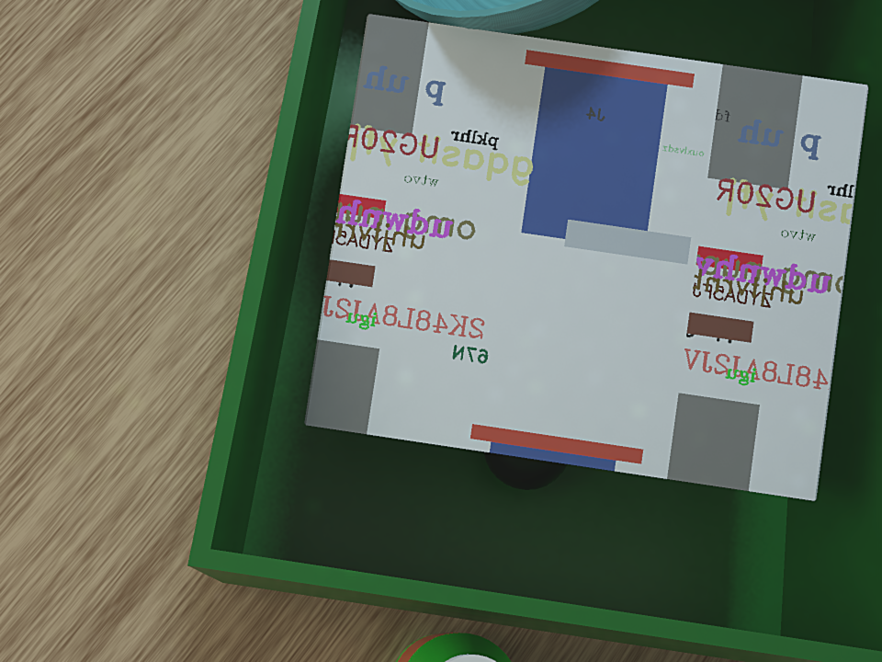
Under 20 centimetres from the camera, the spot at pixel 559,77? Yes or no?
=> no
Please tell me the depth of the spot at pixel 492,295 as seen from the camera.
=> 42.0 centimetres
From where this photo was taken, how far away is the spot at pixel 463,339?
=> 41.9 centimetres
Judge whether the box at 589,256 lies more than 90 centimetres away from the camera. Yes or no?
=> no
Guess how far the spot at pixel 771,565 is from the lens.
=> 50.7 centimetres
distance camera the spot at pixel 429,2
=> 46.2 centimetres
